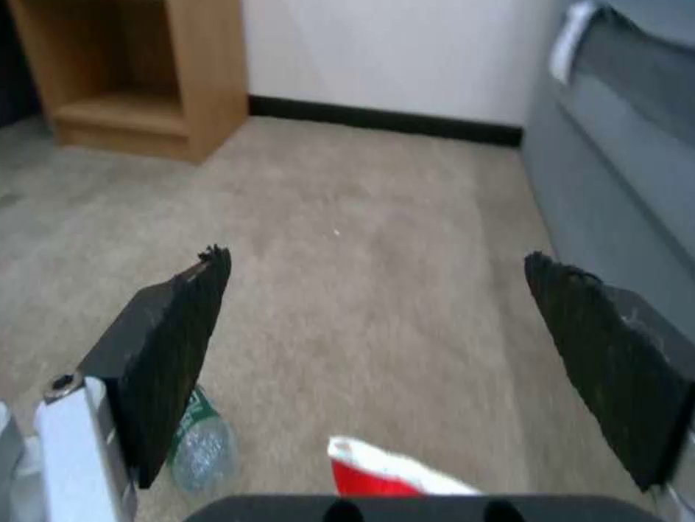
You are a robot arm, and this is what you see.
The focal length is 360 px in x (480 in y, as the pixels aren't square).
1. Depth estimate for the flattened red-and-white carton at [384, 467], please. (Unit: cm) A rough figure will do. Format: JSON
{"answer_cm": 29}
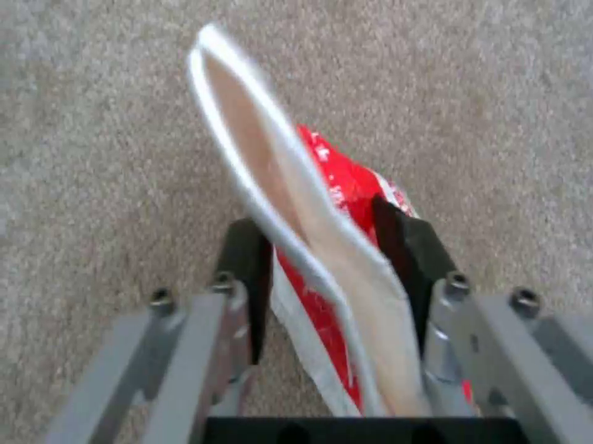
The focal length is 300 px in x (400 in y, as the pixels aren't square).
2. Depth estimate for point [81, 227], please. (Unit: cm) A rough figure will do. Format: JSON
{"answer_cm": 14}
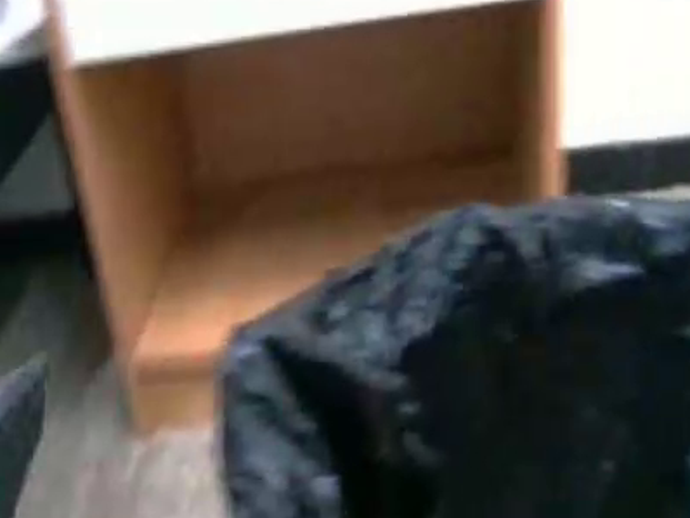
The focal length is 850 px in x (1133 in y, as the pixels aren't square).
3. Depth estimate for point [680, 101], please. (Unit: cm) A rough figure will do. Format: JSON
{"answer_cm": 101}
